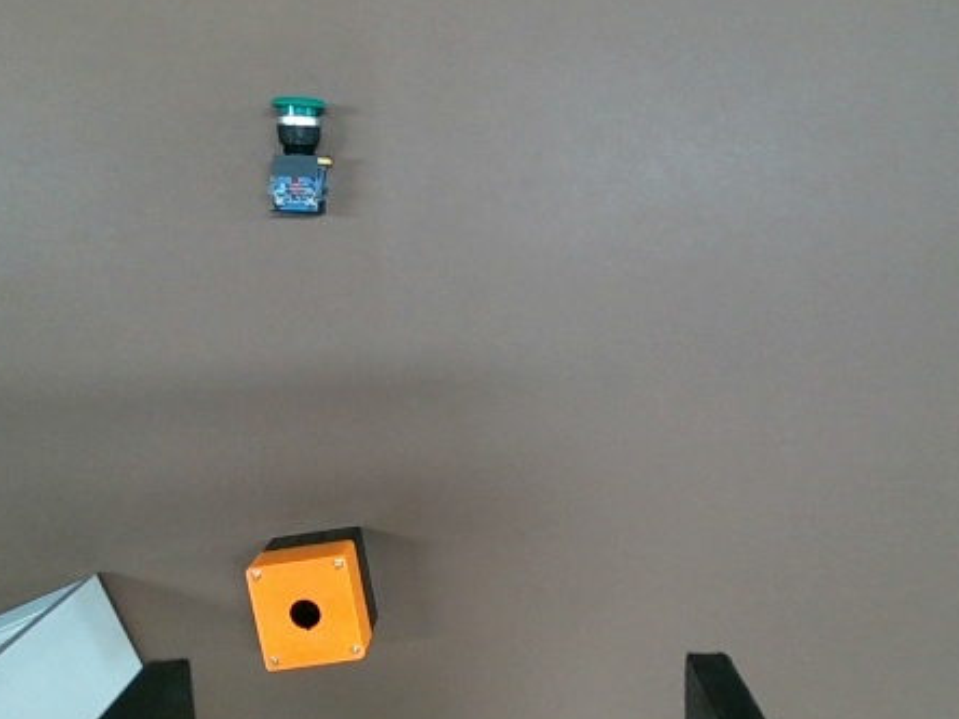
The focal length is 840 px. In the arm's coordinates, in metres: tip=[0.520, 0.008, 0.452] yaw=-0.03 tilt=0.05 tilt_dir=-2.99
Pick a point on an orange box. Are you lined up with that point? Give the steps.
Orange box: pixel (309, 579)
Where the gripper would land: (505, 369)
Offset right in the picture ≈ -0.137 m
Offset up in the picture ≈ -0.138 m
Picture right, in the arm's axes = (cos(yaw), sin(yaw)) = (cos(-0.03), sin(-0.03)) = (1.000, -0.030)
Picture up, in the arm's axes = (-sin(yaw), cos(yaw)) = (0.030, 1.000)
Move = offset right · picture right + offset up · picture up = -0.137 · (1.000, -0.030) + (-0.138) · (0.030, 1.000) = (-0.141, -0.134) m
Target = tip + move = (0.520, 0.008) + (-0.141, -0.134) = (0.379, -0.126) m
Distance to move = √((-0.141)² + (-0.134)²) = 0.195 m
Lined up (within 0.02 m)? 0.195 ≥ 0.02, so no
